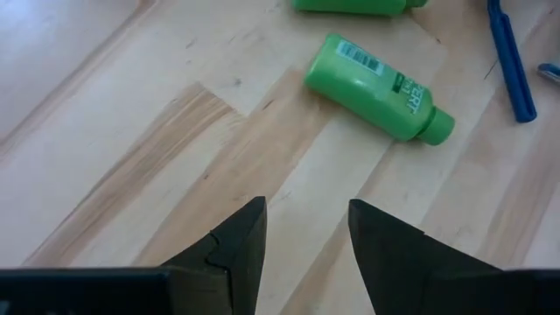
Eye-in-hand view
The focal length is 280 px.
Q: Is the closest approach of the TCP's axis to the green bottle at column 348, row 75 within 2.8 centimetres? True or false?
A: false
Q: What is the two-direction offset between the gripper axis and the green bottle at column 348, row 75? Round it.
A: Shift 0.03 metres to the right and 0.05 metres up.
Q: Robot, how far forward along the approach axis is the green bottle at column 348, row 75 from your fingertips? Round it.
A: The green bottle at column 348, row 75: 0.08 metres.
